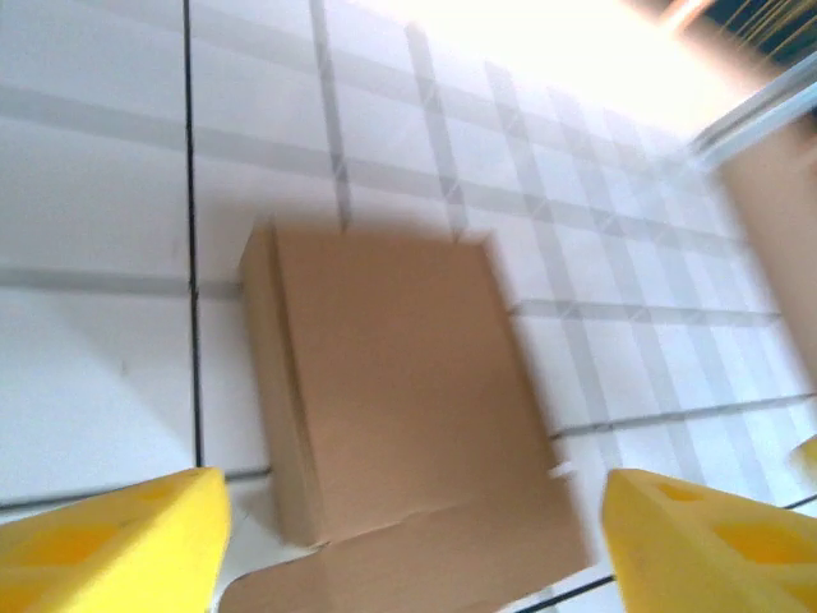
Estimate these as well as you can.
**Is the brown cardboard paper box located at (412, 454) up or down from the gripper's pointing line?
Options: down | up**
down

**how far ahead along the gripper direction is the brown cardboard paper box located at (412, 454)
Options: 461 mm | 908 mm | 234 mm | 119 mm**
119 mm

